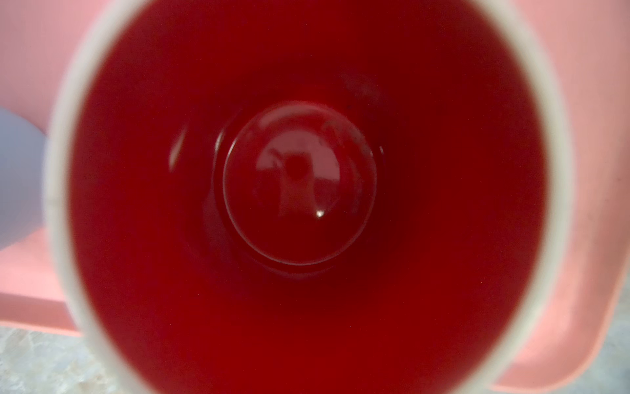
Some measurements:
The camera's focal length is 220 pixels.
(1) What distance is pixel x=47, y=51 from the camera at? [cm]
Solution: 11.4 centimeters
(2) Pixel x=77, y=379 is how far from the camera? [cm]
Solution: 13.5 centimeters
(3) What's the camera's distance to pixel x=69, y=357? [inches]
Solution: 5.3 inches
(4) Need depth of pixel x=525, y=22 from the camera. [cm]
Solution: 11.5 centimeters
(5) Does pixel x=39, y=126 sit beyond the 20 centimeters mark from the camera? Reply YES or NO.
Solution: NO
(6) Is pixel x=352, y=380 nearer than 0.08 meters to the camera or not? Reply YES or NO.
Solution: YES
